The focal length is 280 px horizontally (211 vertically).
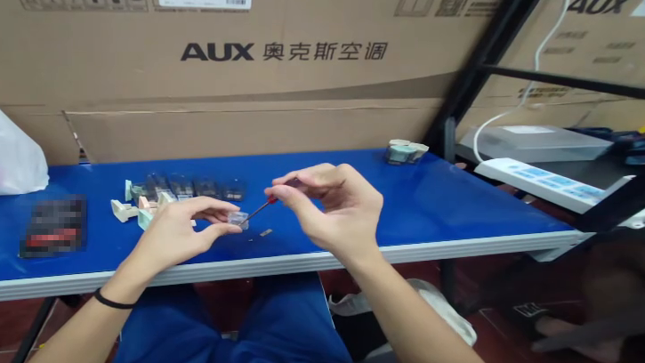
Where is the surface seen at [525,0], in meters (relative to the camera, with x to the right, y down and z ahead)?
(0.330, -0.410, 0.667)

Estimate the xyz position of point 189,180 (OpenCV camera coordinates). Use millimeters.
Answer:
(-233, -6, 467)

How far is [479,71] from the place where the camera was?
2.445 ft

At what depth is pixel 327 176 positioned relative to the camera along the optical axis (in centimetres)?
25.5

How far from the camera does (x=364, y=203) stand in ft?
0.865

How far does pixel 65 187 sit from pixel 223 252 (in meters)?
0.387

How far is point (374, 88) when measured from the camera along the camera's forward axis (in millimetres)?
718

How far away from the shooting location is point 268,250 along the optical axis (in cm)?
41.6

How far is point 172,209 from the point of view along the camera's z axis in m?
0.270

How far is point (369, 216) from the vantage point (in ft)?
0.891

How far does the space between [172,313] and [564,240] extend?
2.227 ft

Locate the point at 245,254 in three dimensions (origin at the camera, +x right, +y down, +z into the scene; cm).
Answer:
(-11.0, 14.0, 39.2)

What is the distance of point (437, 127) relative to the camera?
0.825 metres

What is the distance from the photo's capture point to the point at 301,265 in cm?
38.5
